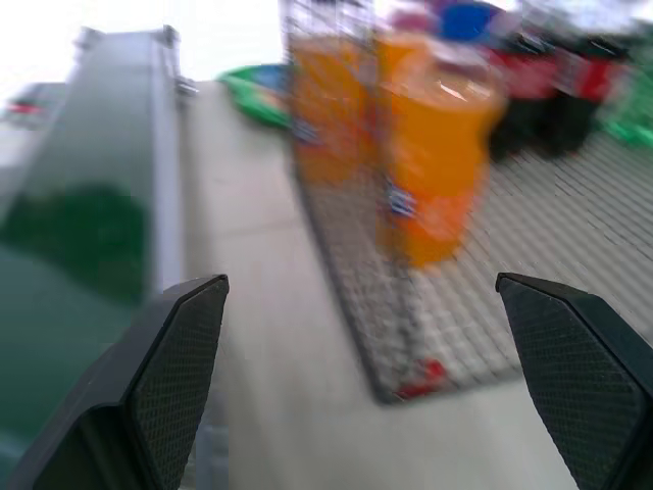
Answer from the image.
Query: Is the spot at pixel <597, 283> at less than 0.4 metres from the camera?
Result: Yes
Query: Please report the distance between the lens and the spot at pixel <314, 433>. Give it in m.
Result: Estimated at 0.200 metres.
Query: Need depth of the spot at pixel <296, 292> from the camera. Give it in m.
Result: Around 0.273 metres.
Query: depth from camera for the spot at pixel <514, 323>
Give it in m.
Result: Around 0.096 metres.
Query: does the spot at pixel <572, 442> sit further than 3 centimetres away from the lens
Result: Yes
